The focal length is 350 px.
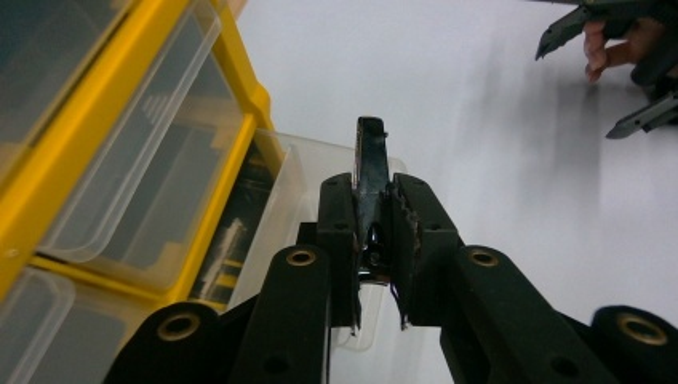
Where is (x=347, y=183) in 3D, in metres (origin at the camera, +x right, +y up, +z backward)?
(0.002, 0.003, -0.097)

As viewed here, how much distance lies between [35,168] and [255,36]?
0.378 meters

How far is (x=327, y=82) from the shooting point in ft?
1.272

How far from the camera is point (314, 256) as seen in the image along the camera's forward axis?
0.070m

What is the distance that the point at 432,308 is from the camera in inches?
3.06

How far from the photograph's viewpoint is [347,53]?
0.405 m

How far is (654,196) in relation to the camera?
1.005 feet

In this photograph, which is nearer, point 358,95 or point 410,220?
point 410,220

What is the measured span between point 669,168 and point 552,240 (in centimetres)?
13.7

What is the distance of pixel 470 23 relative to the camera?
0.413 m

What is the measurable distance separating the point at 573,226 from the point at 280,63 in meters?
0.343

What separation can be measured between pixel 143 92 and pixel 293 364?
4.73 inches

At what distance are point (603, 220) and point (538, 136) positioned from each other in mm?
95

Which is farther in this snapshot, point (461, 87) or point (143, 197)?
point (461, 87)

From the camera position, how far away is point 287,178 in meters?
0.241

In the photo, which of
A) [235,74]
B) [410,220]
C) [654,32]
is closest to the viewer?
[410,220]

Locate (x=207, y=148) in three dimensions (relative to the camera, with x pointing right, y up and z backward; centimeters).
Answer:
(-7.2, 2.4, -18.9)

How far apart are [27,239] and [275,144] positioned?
162 millimetres

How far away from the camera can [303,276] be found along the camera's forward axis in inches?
2.55

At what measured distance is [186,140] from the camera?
0.172 meters

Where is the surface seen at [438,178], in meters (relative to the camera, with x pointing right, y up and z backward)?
(0.094, 0.013, -0.327)

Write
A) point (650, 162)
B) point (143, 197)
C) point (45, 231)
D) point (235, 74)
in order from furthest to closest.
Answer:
point (650, 162) → point (235, 74) → point (143, 197) → point (45, 231)

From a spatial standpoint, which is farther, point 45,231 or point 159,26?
point 159,26
